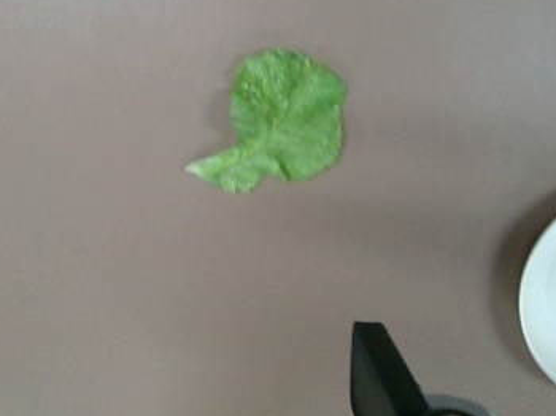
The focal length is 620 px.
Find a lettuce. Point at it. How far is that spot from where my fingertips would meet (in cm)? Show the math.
Where the fingertips would meet: pixel (169, 357), depth ≈ 16.4 cm
Lettuce: pixel (281, 119), depth ≈ 59.8 cm
Ahead = object depth − fingertip depth = 59.8 − 16.4 = 43.4 cm
Right of the fingertips ≈ 8.2 cm
Down from the fingertips ≈ -6.7 cm
Total distance = √(ahead² + right² + down²) = √(43.4² + 8.2² + (-6.7)²) = 44.7 cm
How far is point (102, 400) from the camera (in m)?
0.661
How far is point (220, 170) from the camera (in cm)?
61.3
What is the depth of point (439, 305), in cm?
61.7
